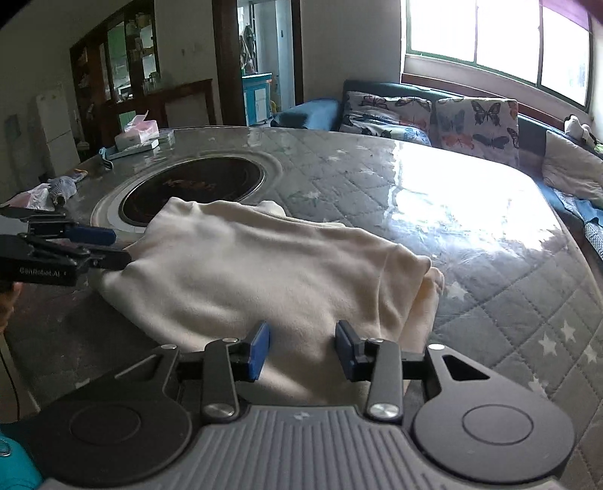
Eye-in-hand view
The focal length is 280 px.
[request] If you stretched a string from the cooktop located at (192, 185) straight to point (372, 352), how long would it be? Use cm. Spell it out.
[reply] Thirty-nine centimetres.
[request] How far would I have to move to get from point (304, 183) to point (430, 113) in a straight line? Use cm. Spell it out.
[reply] One hundred seventy-two centimetres.
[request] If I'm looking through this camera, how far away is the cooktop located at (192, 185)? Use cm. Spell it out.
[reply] Forty centimetres.
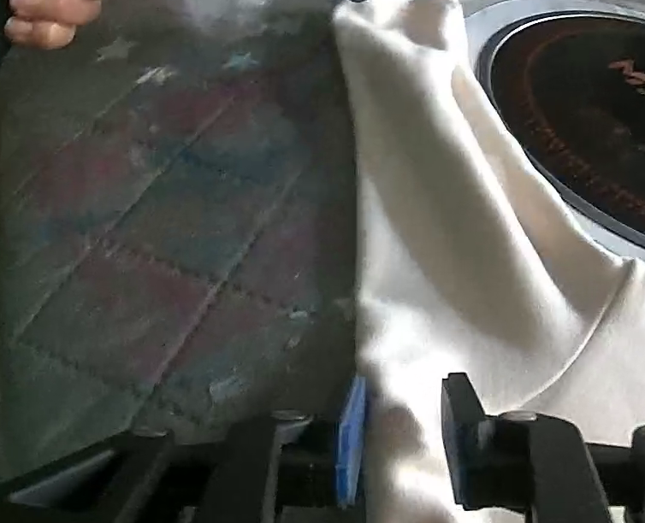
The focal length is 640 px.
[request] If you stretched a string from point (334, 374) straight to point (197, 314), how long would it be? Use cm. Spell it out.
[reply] Five centimetres.
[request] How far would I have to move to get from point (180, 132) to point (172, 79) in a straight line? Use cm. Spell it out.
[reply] Five centimetres.
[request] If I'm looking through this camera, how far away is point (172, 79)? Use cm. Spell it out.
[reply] Thirty-one centimetres.
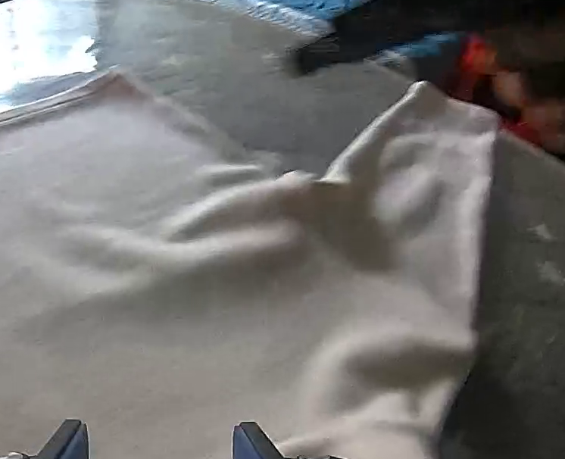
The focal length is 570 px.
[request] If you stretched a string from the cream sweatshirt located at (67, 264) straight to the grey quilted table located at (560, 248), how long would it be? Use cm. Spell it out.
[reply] Twenty-nine centimetres.
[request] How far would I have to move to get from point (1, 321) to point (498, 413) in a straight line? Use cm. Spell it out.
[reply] Twenty-one centimetres.
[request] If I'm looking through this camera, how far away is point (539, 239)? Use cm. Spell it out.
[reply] Thirty-three centimetres.
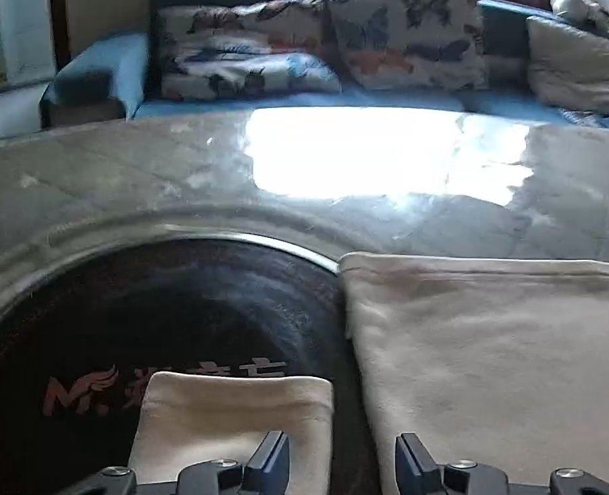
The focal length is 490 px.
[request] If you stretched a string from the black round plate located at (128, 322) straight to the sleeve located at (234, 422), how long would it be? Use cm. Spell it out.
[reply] Nine centimetres.
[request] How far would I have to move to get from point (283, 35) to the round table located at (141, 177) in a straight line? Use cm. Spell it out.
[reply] One hundred fifty-one centimetres.
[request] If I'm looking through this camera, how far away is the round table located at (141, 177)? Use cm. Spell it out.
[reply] Thirty-seven centimetres.
